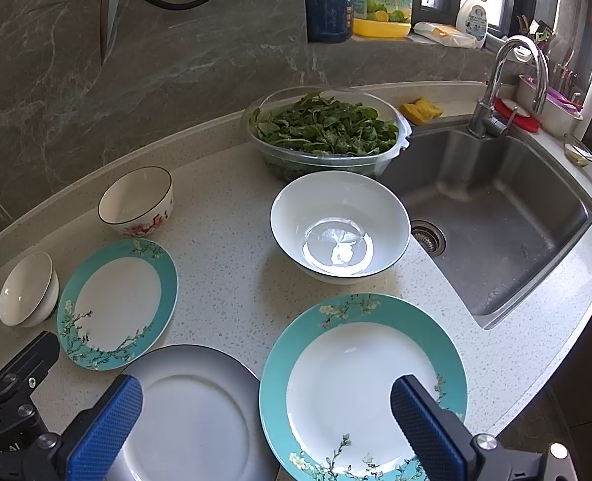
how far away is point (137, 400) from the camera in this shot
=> 90 mm.
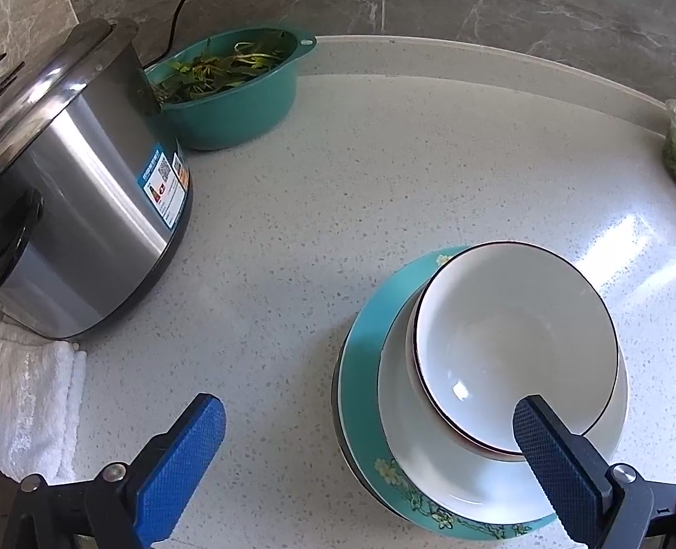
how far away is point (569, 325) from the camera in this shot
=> 177 mm.
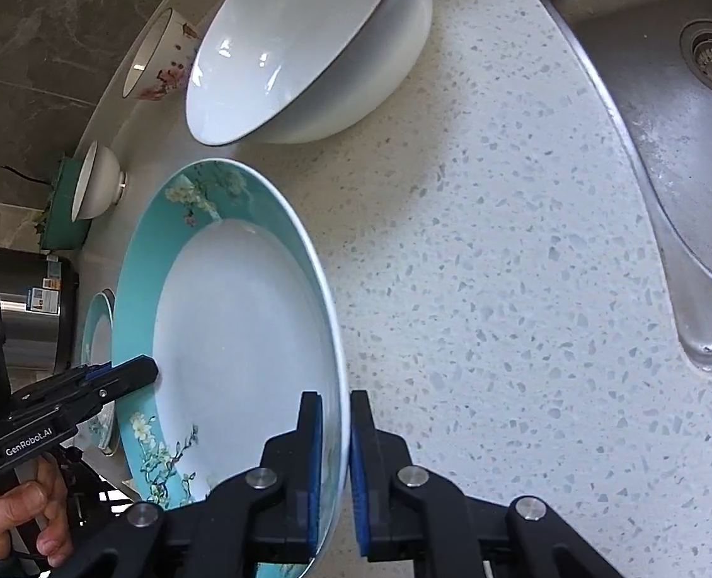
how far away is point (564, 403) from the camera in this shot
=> 107 mm.
